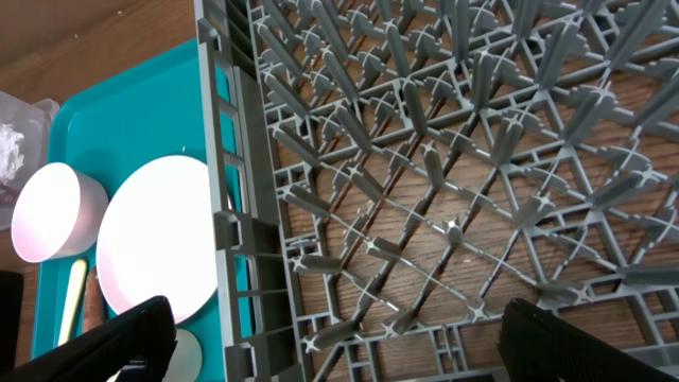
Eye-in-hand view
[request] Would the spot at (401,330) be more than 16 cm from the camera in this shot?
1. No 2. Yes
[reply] 2
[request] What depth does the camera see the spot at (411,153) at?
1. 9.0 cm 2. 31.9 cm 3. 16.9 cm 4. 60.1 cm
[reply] 2
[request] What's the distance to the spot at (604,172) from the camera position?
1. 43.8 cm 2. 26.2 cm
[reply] 2
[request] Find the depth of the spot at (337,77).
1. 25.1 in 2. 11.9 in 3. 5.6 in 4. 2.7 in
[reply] 2
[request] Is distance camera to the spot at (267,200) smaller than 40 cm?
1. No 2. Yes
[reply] 2
